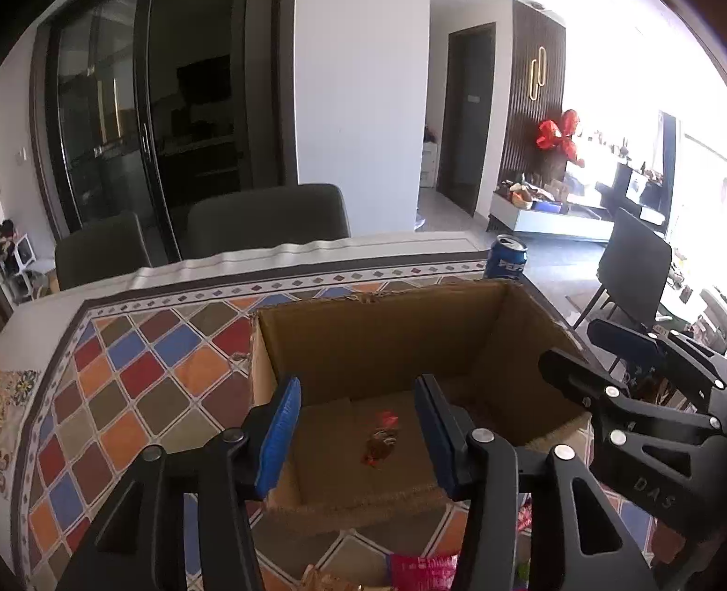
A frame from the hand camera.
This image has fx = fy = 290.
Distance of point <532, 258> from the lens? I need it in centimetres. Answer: The depth is 209.2 centimetres.
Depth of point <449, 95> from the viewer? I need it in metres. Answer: Point <449, 95> sits about 2.633 metres away.
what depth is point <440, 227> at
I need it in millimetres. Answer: 2465 millimetres.
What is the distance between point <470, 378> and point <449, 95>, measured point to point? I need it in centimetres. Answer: Best guess: 344.9 centimetres.
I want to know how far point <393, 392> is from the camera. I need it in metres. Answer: Approximately 0.305 metres.
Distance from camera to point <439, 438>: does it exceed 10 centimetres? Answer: No.
